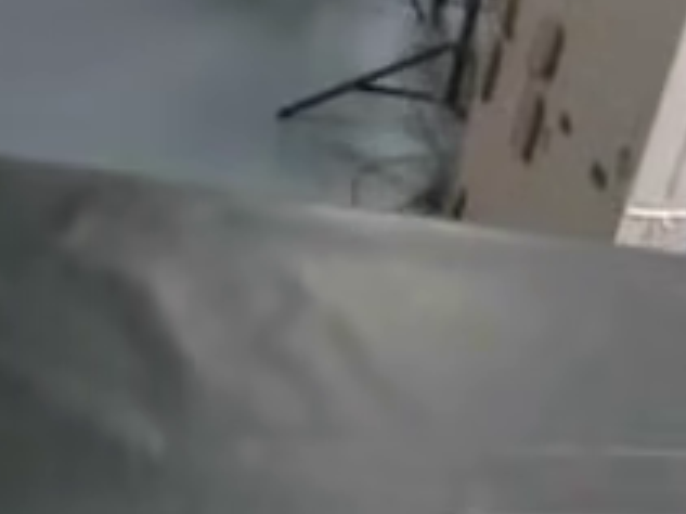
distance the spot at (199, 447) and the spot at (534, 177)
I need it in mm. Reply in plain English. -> The straight-line distance between the spot at (199, 447) and the spot at (534, 177) is 1331mm.
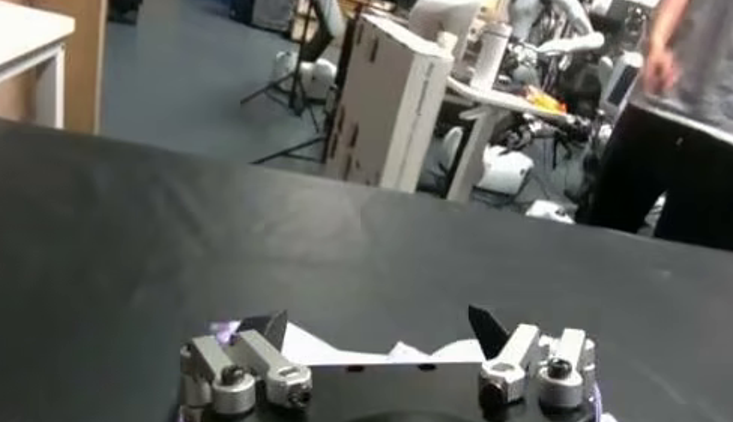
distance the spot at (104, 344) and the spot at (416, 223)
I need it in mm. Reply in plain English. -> The straight-line distance between the spot at (104, 344) and the spot at (416, 223) is 359mm.
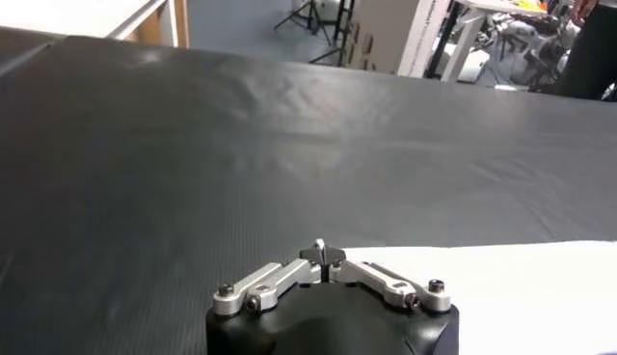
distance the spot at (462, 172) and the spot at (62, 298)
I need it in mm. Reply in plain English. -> The straight-line distance between the spot at (462, 172) and the spot at (62, 298) is 350mm.
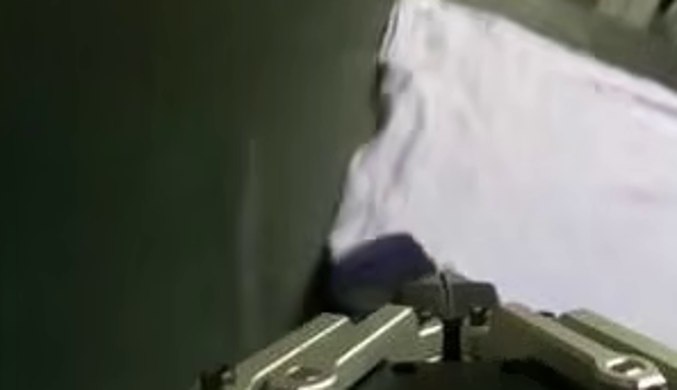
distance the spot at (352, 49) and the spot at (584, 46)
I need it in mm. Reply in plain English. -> The straight-line distance between the spot at (352, 49) and the spot at (584, 46) is 242mm.
